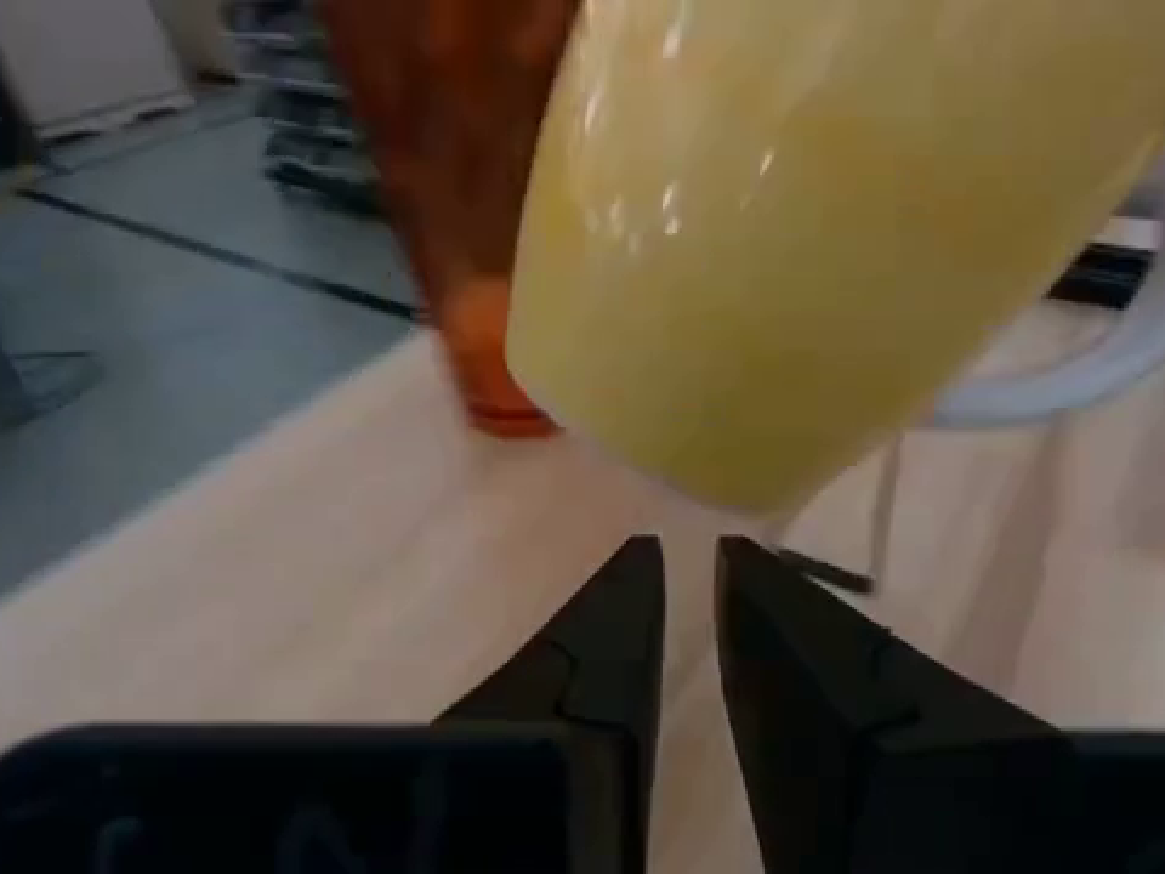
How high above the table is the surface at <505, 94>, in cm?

Its height is 11.9 cm.

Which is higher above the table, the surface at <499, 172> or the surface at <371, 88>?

The surface at <371, 88> is higher.

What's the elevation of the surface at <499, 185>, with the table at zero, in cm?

It's 9.4 cm up.

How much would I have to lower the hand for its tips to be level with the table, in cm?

The tips are 8.9 cm up.

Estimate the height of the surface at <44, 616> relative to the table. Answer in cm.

It's 0.0 cm up.

